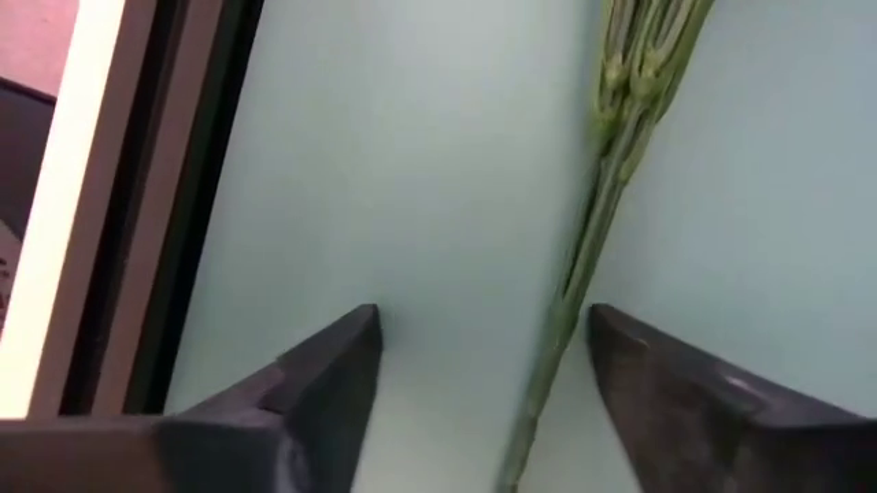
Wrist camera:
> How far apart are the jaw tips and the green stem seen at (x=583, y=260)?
2.9 centimetres
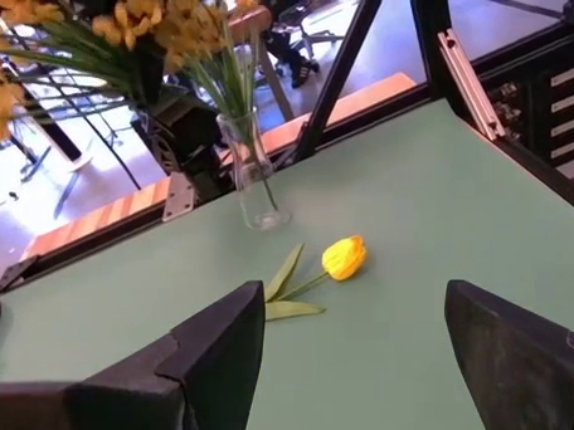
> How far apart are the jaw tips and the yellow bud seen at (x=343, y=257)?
28.6 centimetres
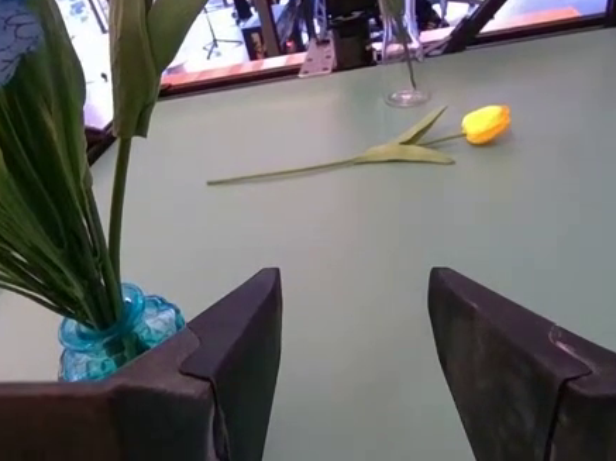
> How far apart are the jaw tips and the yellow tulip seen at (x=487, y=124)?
39.4 centimetres
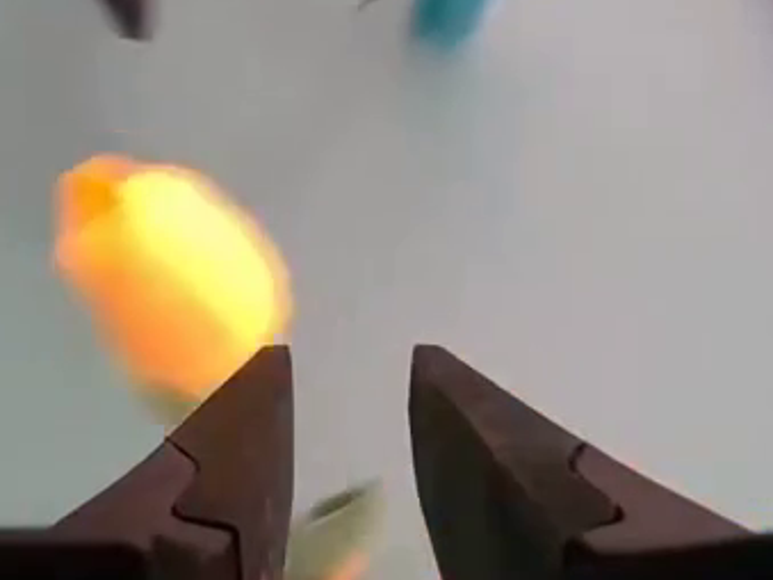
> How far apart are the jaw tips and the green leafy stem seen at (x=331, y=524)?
34.6 centimetres
